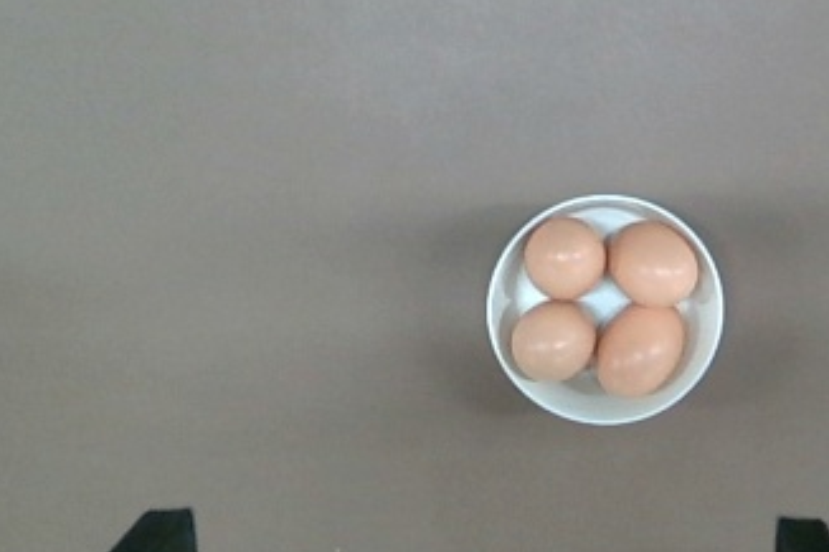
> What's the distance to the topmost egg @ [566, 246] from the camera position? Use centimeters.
Looks like 49.1 cm.
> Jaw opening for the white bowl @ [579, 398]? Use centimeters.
Around 12.0 cm, I'd say.
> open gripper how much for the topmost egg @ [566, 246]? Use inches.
Best guess: 1.6 in.
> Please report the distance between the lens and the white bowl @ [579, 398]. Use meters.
0.517 m, roughly.
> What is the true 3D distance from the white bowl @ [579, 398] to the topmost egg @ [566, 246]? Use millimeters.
They're about 86 mm apart.
